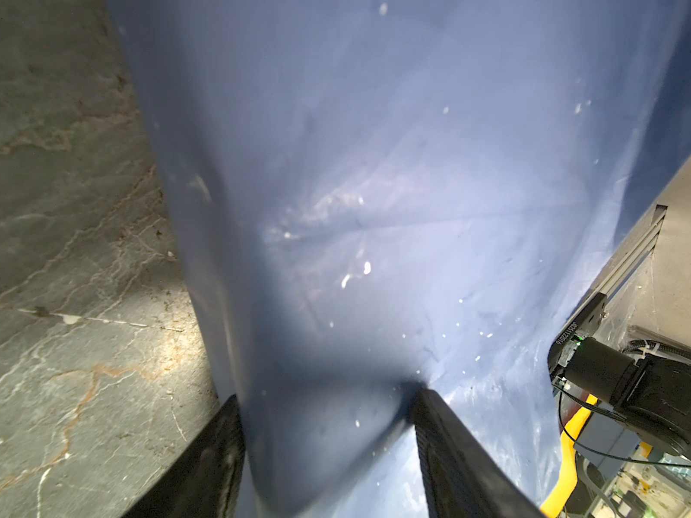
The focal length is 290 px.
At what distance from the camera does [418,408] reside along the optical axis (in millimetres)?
92

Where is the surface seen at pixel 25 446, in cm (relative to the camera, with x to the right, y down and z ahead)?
(-11.4, 6.3, 10.0)

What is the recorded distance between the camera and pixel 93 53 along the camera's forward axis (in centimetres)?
7.7

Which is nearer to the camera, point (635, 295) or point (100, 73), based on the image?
point (100, 73)

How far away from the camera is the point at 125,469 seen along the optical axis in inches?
4.89

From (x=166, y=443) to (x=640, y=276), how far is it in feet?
2.430

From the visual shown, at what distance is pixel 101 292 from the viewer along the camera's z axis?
0.097 m

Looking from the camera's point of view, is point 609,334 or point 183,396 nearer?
point 183,396

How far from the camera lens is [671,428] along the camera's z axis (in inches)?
12.22

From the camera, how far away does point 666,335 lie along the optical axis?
1.898 feet

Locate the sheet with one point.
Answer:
[367, 178]

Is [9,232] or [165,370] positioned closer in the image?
[9,232]

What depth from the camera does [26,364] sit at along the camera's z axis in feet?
0.304

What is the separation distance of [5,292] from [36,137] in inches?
1.79

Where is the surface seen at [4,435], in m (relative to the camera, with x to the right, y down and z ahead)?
(-0.117, 0.057, 0.096)

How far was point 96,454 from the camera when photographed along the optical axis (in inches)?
4.54

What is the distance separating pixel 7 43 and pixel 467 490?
0.484 ft
